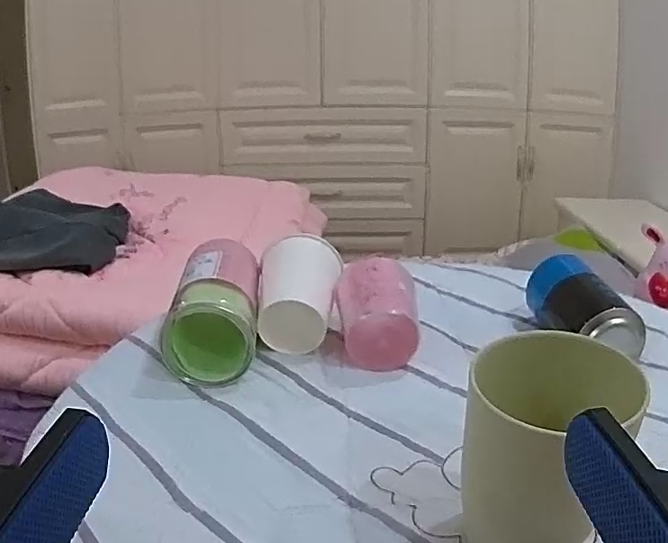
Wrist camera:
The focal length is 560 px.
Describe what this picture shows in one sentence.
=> A gripper's two blue-and-black fingers reach over a table with a striped cloth holding several cups and containers, with pink bedding and cream cabinets behind.
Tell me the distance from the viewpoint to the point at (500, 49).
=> It's roughly 191 cm from the lens.
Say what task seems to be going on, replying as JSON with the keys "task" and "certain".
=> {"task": "picking up or arranging cups and containers on a table", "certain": false}
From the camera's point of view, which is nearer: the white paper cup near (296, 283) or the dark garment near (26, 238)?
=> Closer: the white paper cup
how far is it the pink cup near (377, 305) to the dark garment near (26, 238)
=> Somewhere around 88 cm.
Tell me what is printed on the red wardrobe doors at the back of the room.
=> The doors are cream, not red, with no visible print.
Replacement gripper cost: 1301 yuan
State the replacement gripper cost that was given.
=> 1301 yuan
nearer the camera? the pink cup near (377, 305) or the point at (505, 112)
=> The pink cup near (377, 305) sits closer.
